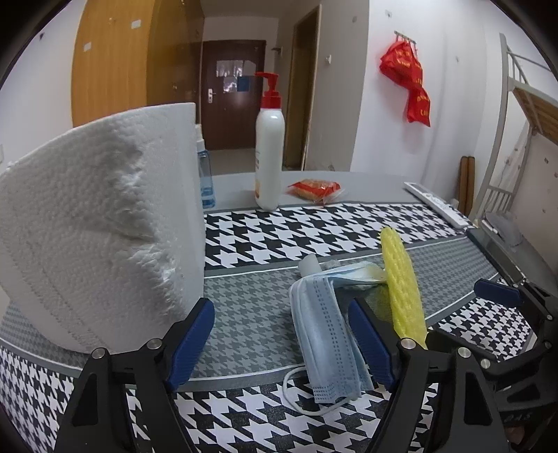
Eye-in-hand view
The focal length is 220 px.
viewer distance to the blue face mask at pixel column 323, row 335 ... 12 cm.
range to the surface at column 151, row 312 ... 9 cm.
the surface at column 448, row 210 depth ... 35 cm.
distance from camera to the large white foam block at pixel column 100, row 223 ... 6 cm.
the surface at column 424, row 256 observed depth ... 25 cm.
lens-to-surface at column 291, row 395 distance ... 12 cm.
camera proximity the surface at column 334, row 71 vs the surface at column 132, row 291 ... The surface at column 132, row 291.
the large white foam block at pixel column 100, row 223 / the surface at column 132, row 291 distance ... 4 cm.
